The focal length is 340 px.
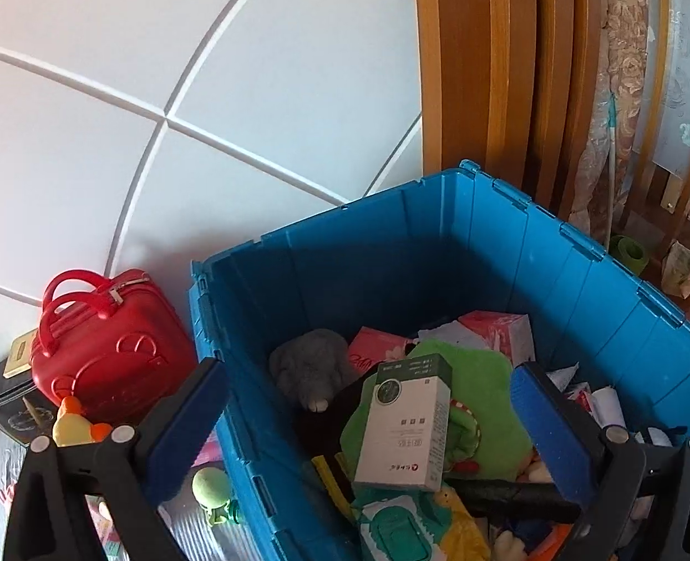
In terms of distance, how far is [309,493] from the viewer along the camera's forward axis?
25.5 centimetres

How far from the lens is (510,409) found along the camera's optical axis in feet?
1.005

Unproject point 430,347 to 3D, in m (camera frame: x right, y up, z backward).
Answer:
(0.095, -0.076, -0.374)

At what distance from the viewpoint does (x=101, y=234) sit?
477 millimetres

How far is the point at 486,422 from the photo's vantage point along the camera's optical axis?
309mm

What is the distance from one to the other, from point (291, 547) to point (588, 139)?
97.5 cm

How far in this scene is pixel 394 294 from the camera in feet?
1.721

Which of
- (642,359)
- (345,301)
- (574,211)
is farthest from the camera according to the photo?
(574,211)

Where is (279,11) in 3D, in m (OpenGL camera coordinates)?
(-0.107, 0.401, -0.392)

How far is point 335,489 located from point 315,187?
0.498m

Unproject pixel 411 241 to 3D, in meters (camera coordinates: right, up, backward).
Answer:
(0.096, 0.057, -0.487)

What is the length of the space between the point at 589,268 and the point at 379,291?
11.66 inches

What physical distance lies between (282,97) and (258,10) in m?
0.154

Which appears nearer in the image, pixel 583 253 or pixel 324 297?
pixel 583 253

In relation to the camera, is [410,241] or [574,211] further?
[574,211]

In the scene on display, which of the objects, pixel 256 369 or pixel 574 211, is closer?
pixel 256 369

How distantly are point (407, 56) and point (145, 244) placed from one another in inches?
22.78

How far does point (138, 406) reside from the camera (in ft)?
1.625

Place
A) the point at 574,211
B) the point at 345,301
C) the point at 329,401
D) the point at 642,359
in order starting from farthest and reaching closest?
the point at 574,211
the point at 345,301
the point at 329,401
the point at 642,359

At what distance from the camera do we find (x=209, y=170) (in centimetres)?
51.0

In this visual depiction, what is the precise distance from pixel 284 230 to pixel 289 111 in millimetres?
240

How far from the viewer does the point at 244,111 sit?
47.6 cm

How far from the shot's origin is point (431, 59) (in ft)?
1.475
